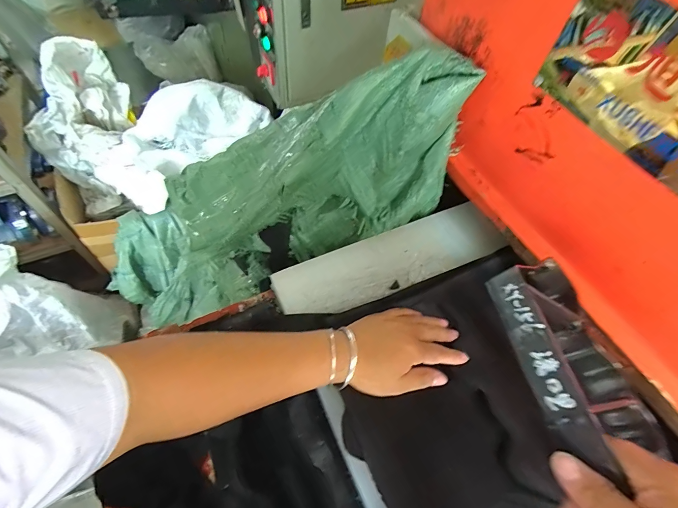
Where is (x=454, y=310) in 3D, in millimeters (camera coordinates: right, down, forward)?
(150, 73, 446)

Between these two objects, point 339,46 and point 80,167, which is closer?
point 339,46

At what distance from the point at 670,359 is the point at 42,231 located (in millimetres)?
1493

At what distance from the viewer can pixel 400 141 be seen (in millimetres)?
432

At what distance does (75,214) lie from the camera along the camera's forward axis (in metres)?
1.309

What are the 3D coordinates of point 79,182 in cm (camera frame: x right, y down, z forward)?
(-86.0, -23.8, 114.2)

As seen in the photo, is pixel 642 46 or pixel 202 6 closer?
pixel 642 46

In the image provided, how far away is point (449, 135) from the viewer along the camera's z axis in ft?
1.534

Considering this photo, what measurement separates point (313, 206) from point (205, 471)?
0.375 m

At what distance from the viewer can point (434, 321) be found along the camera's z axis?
43.6cm

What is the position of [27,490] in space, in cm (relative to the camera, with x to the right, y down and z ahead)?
(-18.7, 14.2, 20.7)

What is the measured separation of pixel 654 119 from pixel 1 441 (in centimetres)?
52.2

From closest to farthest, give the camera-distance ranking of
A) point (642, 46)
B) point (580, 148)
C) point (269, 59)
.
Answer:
point (642, 46), point (580, 148), point (269, 59)

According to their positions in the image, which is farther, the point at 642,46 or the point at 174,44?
the point at 174,44

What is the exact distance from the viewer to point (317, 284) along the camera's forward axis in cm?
47.9

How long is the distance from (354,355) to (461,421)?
0.460 feet

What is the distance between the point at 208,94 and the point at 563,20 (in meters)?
0.959

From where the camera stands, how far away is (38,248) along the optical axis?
1073 mm

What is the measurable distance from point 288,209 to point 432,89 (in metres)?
0.255

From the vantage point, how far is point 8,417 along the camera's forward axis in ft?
0.676

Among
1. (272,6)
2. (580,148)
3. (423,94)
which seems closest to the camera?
(580,148)

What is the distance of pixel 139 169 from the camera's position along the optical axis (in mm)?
1027

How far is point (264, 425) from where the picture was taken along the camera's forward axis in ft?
1.300
